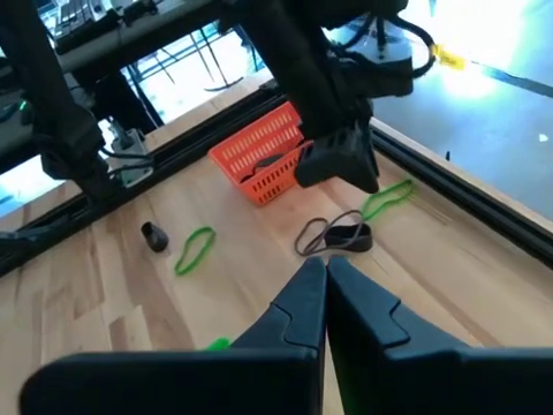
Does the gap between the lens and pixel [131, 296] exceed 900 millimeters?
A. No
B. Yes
A
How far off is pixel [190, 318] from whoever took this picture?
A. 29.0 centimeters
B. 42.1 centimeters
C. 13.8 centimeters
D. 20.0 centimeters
B
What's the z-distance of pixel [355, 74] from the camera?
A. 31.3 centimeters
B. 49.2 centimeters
A
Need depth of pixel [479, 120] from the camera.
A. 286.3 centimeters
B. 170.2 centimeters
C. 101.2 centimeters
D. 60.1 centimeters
B
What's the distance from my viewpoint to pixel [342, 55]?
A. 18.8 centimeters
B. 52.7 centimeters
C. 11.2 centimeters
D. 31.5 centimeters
D
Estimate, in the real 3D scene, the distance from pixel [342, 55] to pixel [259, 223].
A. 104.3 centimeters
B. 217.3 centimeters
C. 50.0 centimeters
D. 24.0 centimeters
D
